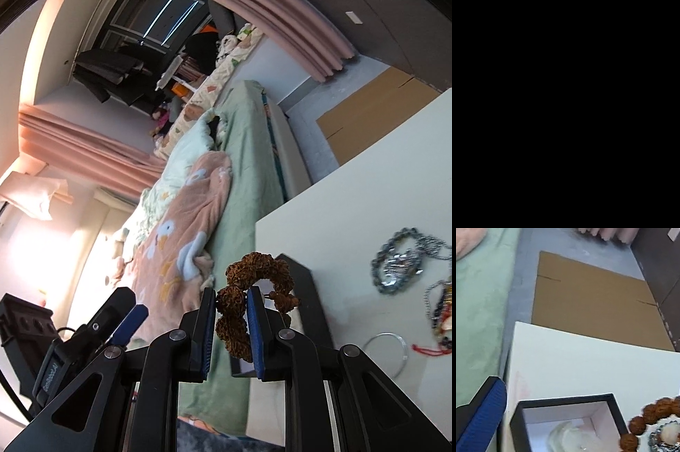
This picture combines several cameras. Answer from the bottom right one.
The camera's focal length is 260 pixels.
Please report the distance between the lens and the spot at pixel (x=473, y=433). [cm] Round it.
9cm
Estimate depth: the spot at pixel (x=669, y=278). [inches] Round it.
51in
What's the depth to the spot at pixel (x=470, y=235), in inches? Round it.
18in
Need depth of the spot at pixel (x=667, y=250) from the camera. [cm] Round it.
136cm
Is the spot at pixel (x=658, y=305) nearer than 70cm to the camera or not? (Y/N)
N
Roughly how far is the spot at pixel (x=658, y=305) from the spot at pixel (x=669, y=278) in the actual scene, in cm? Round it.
16cm
